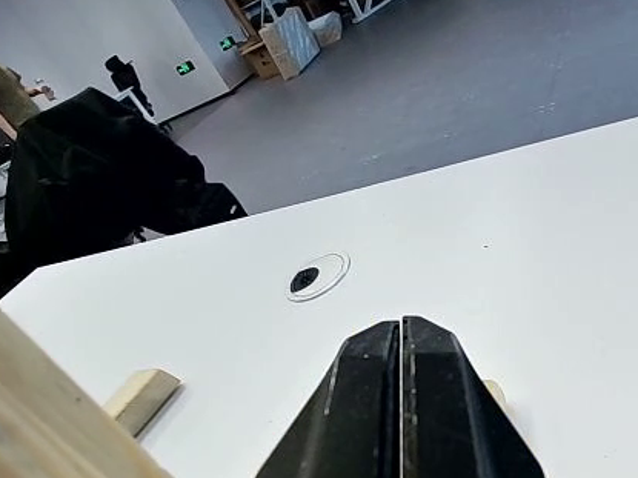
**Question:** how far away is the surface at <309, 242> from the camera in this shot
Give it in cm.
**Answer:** 44.0

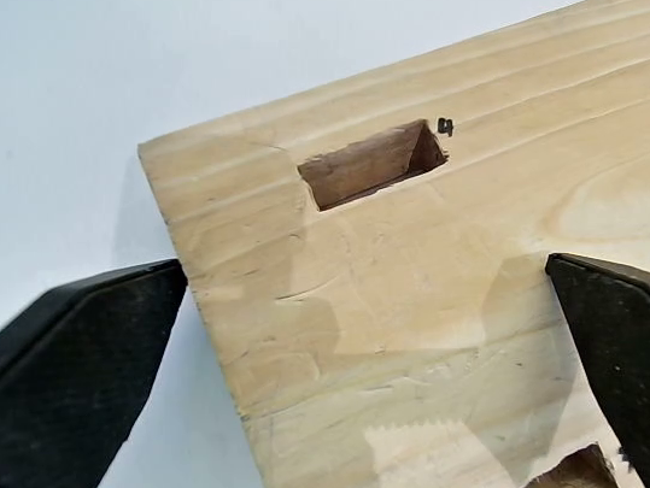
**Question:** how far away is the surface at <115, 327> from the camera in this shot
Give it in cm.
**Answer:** 7.8

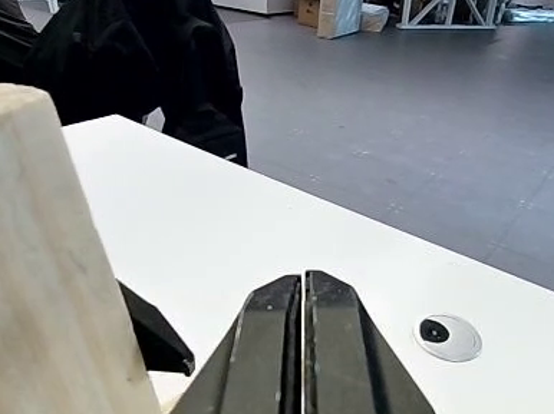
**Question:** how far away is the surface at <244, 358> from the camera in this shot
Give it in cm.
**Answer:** 6.7

